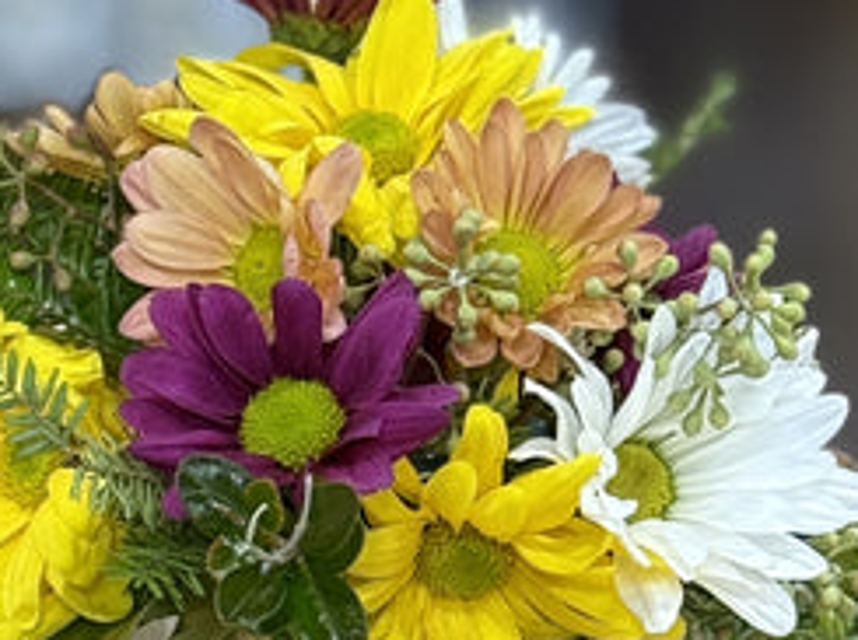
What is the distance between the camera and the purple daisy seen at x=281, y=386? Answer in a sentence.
The depth is 0.938 metres.

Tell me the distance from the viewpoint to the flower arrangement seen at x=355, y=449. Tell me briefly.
Around 0.934 metres.

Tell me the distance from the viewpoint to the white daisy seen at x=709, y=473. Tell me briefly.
Estimated at 0.962 metres.

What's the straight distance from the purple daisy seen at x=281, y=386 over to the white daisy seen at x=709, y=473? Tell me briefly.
Roughly 0.087 metres.

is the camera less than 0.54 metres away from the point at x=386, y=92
No

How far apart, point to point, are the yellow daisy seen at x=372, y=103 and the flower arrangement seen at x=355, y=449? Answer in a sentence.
It's about 0.086 metres.

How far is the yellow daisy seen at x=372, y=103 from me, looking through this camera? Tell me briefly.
Roughly 0.984 metres.

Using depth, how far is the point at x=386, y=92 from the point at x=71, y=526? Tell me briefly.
roughly 0.109 metres

